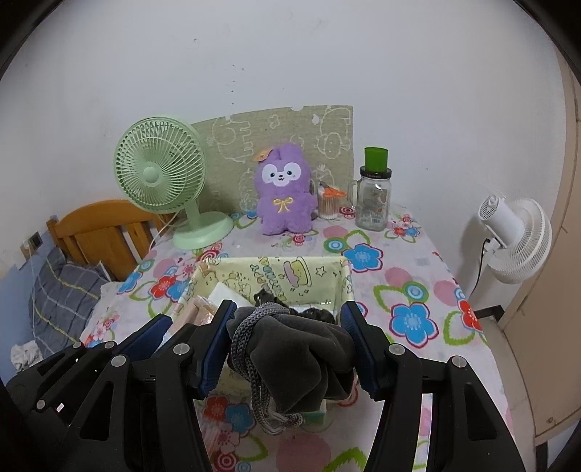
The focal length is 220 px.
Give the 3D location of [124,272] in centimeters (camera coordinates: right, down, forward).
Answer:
(-74.7, 10.8, 81.0)

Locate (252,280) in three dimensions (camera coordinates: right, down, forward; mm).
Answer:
(-49, 43, 299)

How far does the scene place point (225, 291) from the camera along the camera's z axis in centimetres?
28.9

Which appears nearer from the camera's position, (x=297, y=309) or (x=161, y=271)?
(x=297, y=309)

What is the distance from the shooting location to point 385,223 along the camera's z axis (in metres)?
0.481

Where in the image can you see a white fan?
[515, 236]

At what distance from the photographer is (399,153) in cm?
51.6

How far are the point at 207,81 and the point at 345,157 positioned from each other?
1.392 feet

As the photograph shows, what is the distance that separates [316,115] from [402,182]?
0.999ft

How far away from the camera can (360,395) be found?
21.1 centimetres

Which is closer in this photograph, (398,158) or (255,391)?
(255,391)

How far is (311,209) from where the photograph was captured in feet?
1.668

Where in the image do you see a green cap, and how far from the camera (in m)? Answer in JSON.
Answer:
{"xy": [376, 159], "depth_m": 0.410}

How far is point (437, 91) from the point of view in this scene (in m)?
0.390

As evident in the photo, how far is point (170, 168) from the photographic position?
36.1 centimetres

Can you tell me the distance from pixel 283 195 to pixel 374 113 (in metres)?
0.323

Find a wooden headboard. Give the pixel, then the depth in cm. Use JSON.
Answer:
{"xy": [98, 229], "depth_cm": 68.0}

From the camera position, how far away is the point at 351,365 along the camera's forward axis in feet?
0.271

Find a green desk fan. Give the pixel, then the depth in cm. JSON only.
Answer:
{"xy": [163, 178], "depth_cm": 36.5}

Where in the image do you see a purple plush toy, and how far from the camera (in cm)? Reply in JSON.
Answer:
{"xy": [284, 192], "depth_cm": 48.5}

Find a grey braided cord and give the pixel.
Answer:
(241, 345)

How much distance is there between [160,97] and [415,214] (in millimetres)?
840

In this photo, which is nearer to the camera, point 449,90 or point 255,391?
point 255,391
